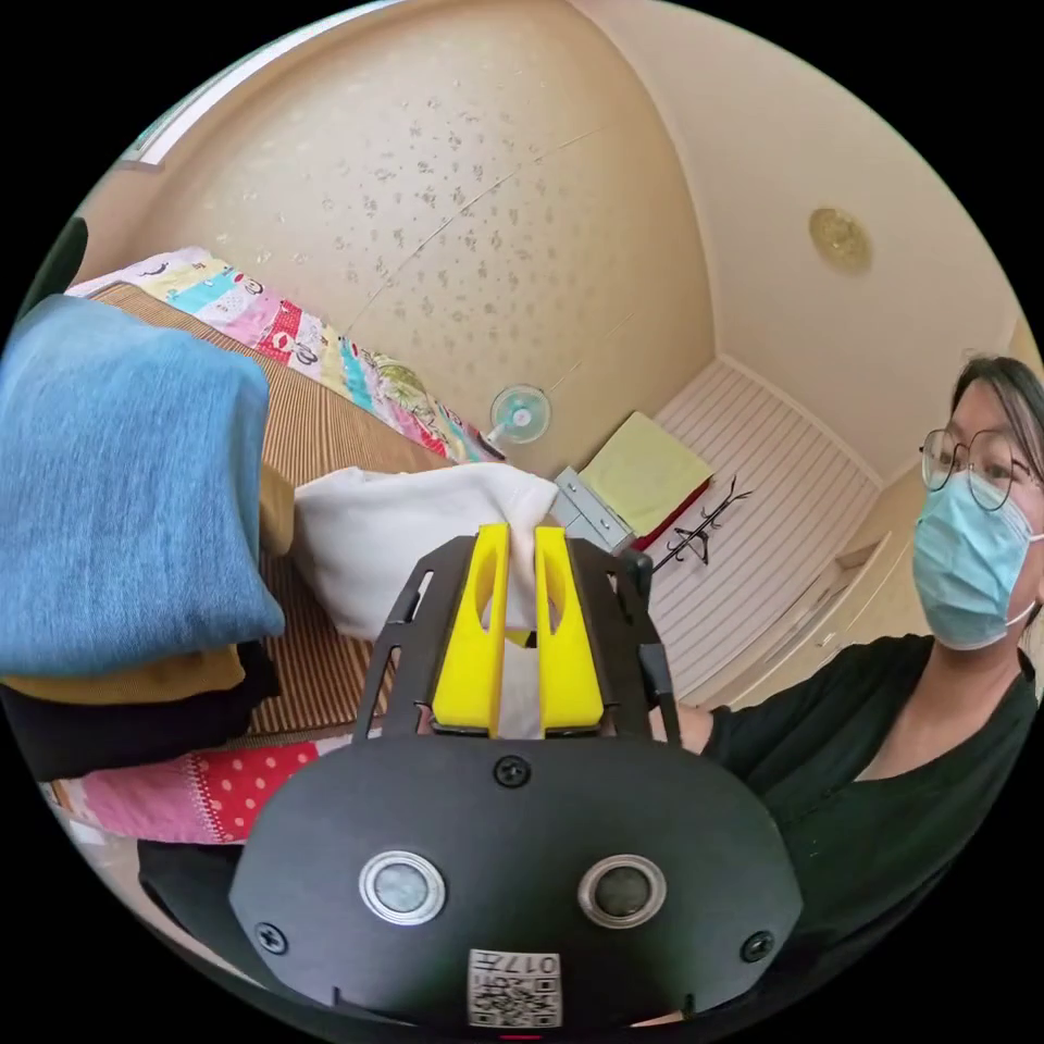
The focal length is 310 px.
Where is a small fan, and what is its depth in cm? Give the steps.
Pixel: (520, 414)
Opposite edges: (518, 385), (518, 444)
Span in the image = 444 - 385 = 59 px
Real span ~ 34.7 cm
Distance from the camera = focal length * real span / span in the image = 310 * 34.7 / 59 = 182.3 cm
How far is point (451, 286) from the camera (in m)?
1.233
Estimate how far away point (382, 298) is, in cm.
111.4
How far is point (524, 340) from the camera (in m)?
1.659
